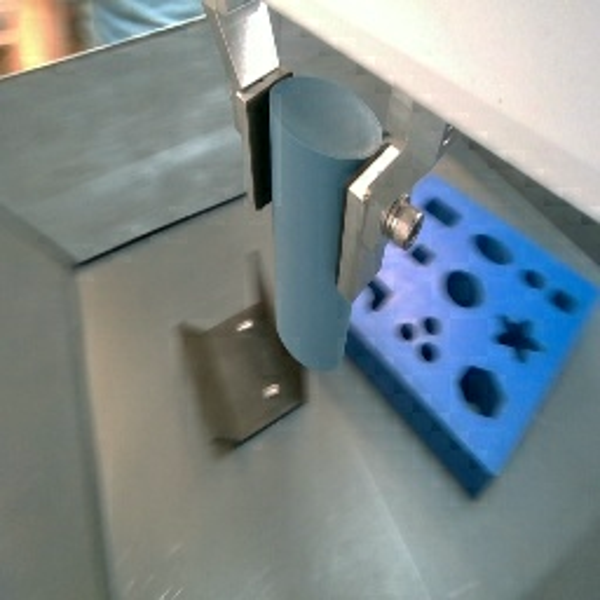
distance from camera to the peg near 305,294: 5.8 inches
the board near 481,329 distance from lens: 15.0 inches
measured depth of the fixture near 235,376: 16.3 inches
depth reading for the point at 66,176: 20.0 inches
